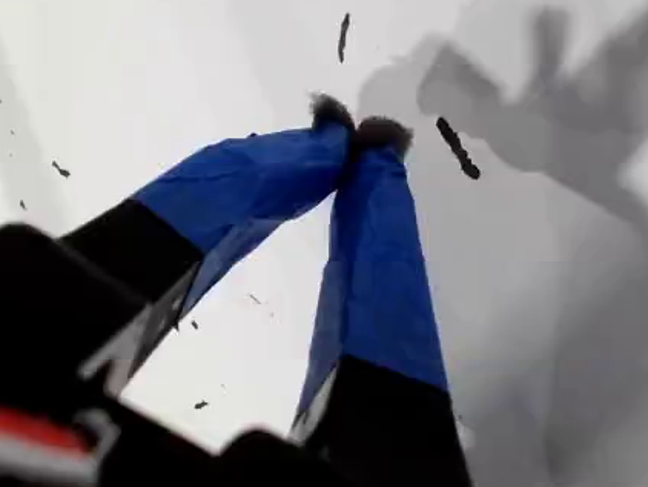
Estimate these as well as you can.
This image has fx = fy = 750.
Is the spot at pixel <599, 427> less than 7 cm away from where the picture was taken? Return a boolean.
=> False
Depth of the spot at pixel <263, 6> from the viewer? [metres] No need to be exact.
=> Somewhere near 0.19 m.
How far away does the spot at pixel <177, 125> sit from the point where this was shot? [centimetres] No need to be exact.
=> 22 cm.
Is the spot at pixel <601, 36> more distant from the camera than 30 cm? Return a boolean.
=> False
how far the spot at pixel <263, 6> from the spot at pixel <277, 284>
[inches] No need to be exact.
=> I get 3 in.
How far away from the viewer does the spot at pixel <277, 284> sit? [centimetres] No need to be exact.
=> Approximately 22 cm.
